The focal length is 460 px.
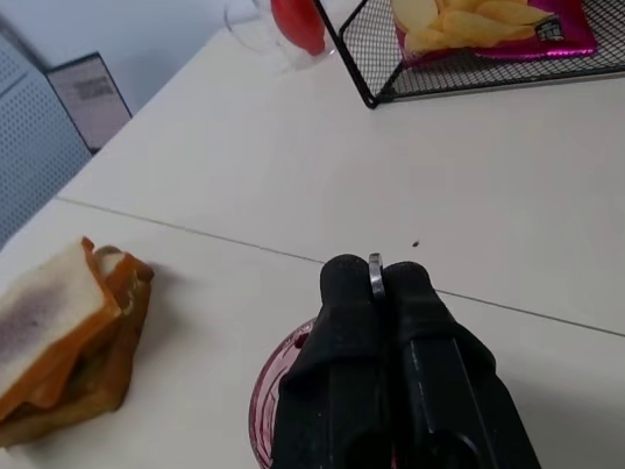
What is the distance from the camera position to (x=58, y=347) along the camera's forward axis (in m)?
0.27

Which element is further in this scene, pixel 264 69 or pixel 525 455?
pixel 264 69

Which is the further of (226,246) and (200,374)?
(226,246)

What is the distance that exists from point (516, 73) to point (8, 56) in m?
1.54

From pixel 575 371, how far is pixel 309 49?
16.46 inches

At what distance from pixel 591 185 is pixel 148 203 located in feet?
1.32

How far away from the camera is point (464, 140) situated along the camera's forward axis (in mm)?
291

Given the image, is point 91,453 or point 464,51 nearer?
point 91,453

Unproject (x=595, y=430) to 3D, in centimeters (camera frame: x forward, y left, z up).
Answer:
(15.2, -10.0, -6.9)

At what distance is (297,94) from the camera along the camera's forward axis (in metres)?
0.47

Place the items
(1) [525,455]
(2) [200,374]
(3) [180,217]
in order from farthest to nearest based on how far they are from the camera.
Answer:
(3) [180,217], (2) [200,374], (1) [525,455]

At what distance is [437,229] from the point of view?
0.827 feet

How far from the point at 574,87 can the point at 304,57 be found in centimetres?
29.7

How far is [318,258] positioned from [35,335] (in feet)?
0.59

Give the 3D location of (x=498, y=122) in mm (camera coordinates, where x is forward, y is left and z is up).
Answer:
(285, -118, 71)

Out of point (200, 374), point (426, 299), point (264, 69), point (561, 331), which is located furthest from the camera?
point (264, 69)

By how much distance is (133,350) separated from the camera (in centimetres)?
31.7

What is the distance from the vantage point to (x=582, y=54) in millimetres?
280

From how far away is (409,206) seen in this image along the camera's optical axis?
0.906ft

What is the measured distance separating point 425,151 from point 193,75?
0.52 metres

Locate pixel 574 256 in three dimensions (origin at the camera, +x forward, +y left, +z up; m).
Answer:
(0.200, -0.119, -0.010)

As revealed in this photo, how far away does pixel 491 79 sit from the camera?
0.31 m

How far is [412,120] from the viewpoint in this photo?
13.20 inches
